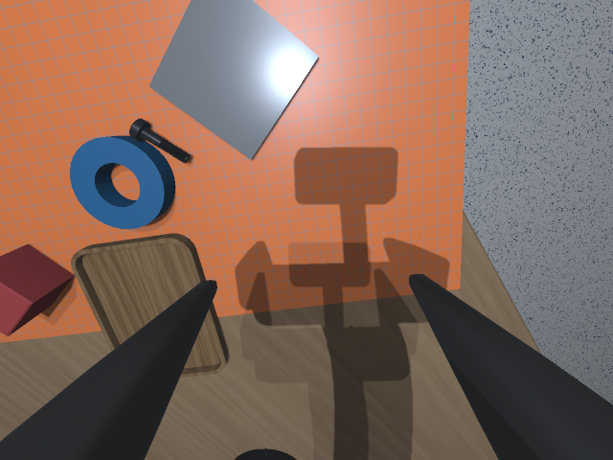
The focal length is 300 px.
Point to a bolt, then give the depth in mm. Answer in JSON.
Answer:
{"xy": [146, 132], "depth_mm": 207}

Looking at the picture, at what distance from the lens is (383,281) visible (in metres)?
0.257

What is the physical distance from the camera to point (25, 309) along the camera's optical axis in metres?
0.222

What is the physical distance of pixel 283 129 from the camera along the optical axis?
8.45 inches

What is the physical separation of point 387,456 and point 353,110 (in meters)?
0.371

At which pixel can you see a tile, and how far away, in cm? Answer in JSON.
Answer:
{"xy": [233, 70], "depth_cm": 19.7}

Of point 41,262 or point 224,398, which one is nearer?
point 41,262

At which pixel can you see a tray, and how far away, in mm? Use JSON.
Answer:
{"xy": [146, 289], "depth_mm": 261}

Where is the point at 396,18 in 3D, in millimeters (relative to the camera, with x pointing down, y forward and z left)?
(-135, 190, -57)

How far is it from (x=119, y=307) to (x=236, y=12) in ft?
0.833

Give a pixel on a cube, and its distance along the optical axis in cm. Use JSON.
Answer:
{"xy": [28, 287], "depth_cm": 22.6}

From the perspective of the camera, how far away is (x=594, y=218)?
1077 millimetres

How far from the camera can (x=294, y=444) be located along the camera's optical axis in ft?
1.098

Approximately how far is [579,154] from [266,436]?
1.269 meters

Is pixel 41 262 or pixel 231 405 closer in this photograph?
pixel 41 262

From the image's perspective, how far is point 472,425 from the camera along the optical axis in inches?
12.55

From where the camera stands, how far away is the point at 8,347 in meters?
0.293

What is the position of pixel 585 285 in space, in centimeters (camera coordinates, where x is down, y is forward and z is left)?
(21.8, 117.3, -110.3)

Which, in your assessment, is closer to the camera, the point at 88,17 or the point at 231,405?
the point at 88,17

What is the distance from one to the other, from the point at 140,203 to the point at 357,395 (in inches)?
10.75

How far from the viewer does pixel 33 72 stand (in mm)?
204
